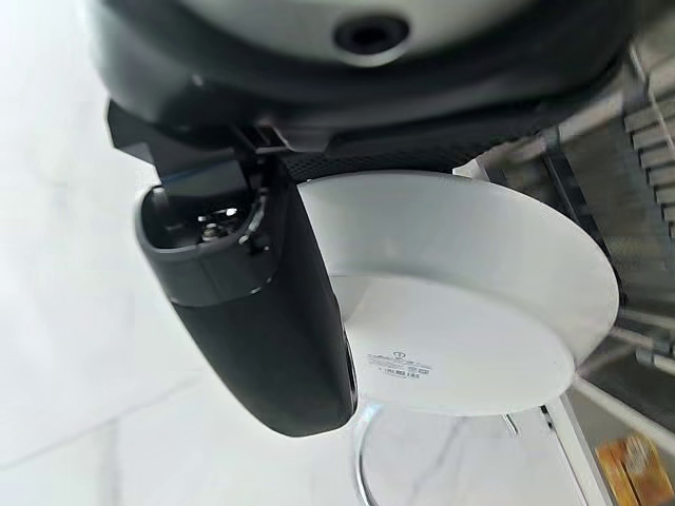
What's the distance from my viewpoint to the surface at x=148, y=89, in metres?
0.045 metres
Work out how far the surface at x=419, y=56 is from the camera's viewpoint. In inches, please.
1.6 inches
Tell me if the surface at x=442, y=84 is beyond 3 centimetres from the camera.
Yes
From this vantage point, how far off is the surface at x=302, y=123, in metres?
0.050 metres
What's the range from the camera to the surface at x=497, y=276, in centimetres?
10.6 centimetres
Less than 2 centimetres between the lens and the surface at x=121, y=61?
No
